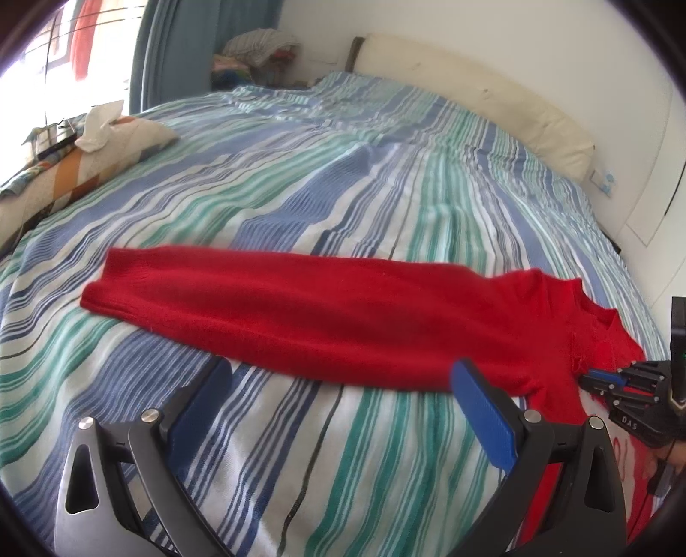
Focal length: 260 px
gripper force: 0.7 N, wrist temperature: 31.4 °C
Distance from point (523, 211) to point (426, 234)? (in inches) 16.4 inches.
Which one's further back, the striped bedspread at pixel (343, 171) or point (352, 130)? Point (352, 130).
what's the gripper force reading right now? 0.7 N
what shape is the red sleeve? it's a long strip, like a stretched-out rectangle.
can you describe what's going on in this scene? a red knitted garment is laid out on a bed with a blue, green and white striped cover. gripper fingers with blue pads show at the bottom, and another gripper is near the garment on the right. there's a pale headboard at the back and a bright window with a blue curtain on the left.
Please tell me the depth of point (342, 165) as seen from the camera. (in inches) 14.3 inches.
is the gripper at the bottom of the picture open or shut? open
